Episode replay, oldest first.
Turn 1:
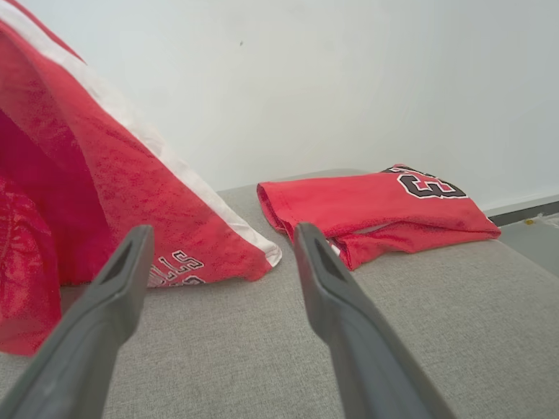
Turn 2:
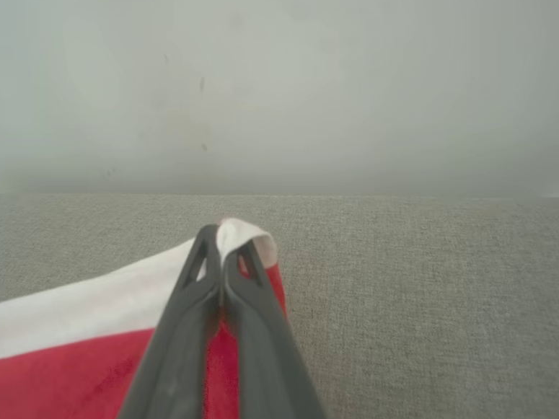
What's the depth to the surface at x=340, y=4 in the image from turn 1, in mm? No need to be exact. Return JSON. {"estimate_mm": 578}
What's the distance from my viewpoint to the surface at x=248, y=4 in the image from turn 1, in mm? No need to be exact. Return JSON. {"estimate_mm": 559}
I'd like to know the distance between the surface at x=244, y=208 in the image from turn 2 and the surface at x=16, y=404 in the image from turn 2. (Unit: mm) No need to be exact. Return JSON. {"estimate_mm": 172}
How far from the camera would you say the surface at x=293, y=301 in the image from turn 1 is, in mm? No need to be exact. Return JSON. {"estimate_mm": 258}
